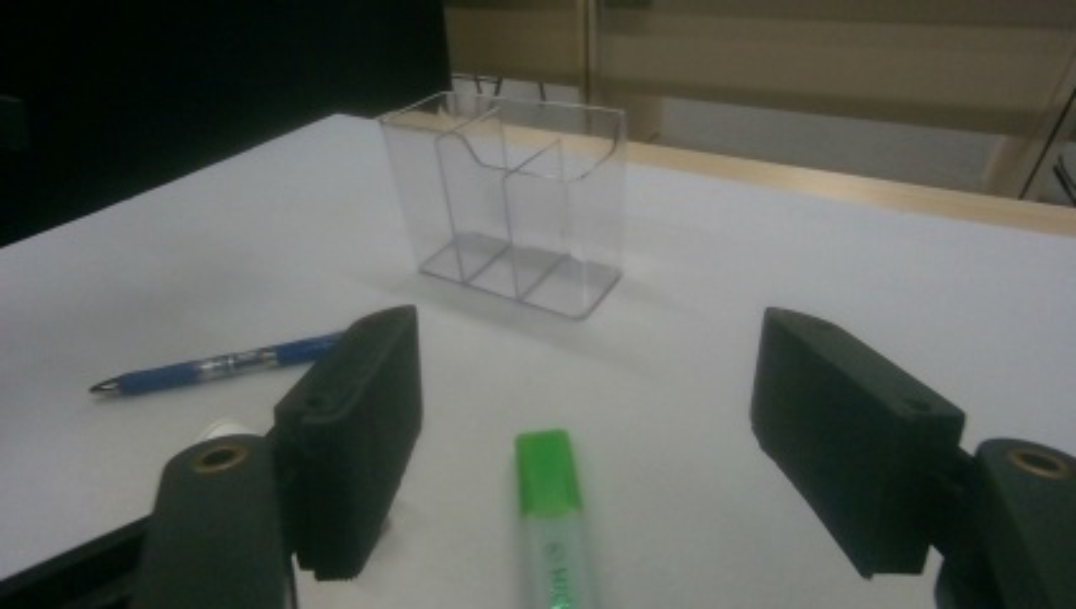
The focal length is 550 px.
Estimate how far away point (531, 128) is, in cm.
32.7
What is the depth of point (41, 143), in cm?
71.3
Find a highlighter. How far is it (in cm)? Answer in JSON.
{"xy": [549, 521], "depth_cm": 19.8}
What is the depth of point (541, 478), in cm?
21.3
